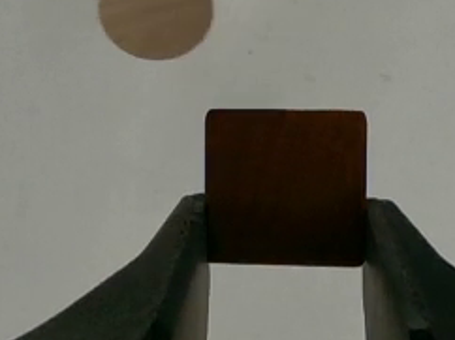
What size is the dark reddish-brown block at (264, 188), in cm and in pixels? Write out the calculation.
Actual size ~ 2.9 cm
Edge pixels: (205, 188), (365, 188)
Size in pixels = 365 - 205 = 160 px
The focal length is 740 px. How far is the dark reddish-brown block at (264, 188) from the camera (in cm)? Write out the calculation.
Distance = focal length * actual size / size in pixels = 740 * 2.9 / 160 = 13.4 cm
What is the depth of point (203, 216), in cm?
12.9
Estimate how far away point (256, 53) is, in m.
0.340
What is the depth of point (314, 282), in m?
0.432
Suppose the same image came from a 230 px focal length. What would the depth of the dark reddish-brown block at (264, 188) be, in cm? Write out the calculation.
Distance = focal length * actual size / size in pixels = 230 * 2.9 / 160 = 4.2 cm
